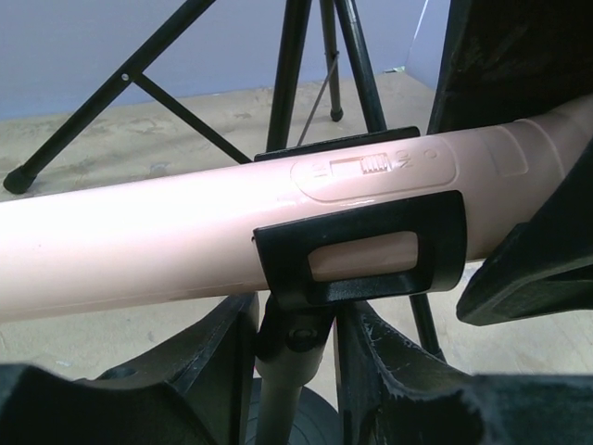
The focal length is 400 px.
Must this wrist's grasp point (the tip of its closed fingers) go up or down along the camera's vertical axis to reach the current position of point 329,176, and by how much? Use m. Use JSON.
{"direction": "up", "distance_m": 0.037}

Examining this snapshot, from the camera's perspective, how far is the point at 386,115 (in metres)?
0.624

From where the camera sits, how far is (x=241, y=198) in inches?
3.51

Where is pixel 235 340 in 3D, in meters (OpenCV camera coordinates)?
(-0.016, 0.031, 0.106)

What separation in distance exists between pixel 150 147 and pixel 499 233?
43.1 cm

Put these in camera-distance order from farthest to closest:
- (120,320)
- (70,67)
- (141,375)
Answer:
(70,67) → (120,320) → (141,375)

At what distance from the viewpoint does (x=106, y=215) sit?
90mm

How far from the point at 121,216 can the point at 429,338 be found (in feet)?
0.810

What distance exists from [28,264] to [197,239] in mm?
37

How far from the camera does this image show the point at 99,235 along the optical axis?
0.089 m

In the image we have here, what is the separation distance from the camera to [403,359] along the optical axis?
0.079m

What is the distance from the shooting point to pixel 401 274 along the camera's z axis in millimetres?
91

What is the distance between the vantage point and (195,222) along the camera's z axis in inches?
3.50

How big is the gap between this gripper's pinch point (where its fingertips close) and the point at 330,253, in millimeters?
63

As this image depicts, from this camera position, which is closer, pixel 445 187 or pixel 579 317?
pixel 445 187

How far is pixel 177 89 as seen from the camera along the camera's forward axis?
22.65 inches

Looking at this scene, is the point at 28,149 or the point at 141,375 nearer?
the point at 141,375

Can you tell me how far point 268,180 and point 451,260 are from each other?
4.5cm

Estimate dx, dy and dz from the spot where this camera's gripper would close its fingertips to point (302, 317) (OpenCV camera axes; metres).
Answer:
(0.001, -0.001, -0.041)

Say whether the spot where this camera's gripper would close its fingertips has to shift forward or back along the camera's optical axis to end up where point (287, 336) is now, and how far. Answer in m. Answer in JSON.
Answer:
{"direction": "back", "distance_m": 0.037}

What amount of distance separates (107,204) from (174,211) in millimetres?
16

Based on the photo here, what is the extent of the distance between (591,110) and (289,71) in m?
0.258

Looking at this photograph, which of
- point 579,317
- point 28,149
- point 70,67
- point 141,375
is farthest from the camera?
point 70,67

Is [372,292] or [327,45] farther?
[327,45]

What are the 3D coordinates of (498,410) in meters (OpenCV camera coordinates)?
(0.016, 0.015, 0.030)

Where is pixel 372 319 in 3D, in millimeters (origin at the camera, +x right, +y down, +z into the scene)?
(21, 26, 107)

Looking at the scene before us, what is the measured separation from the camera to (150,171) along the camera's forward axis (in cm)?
42.5
